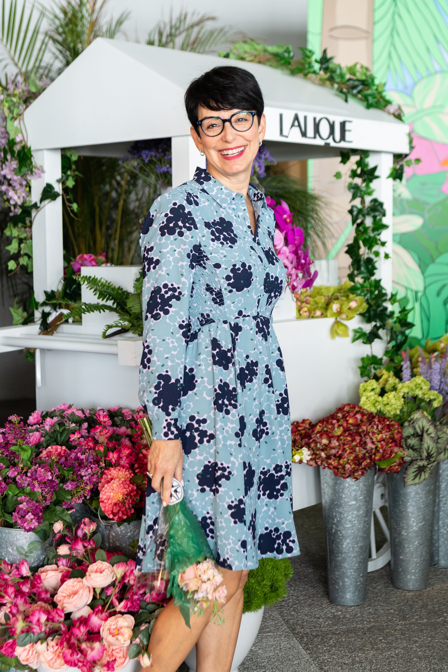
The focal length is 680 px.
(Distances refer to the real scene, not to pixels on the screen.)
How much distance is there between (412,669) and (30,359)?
6.06ft

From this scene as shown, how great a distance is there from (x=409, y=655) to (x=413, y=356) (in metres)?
1.24

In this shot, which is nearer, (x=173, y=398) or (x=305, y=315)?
(x=173, y=398)

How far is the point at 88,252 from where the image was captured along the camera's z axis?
4.00 meters

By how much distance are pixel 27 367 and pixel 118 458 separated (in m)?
2.89

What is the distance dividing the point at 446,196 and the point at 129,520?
3632 mm

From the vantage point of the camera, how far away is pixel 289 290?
2.62 meters

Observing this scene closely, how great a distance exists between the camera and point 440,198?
4.71 metres

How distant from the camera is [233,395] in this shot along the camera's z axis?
1.54 meters

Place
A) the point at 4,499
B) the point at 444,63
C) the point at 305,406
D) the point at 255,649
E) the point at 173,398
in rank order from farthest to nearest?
the point at 444,63 → the point at 305,406 → the point at 255,649 → the point at 4,499 → the point at 173,398

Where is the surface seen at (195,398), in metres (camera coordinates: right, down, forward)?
(-0.06, 0.14, 1.54)

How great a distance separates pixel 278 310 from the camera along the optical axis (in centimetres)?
262

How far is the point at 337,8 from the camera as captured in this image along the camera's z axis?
4.75 m

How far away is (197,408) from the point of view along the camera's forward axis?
154cm

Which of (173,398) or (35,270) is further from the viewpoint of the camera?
(35,270)

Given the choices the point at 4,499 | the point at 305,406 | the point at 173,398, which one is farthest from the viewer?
the point at 305,406

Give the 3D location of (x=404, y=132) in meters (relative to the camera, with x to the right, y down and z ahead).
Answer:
(0.81, -0.91, 3.03)

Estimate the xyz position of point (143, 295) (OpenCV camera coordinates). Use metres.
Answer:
(-0.18, -0.09, 1.52)

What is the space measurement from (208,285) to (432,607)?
171cm

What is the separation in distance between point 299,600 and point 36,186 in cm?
198

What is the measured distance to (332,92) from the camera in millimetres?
2948

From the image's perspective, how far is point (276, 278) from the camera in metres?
1.68
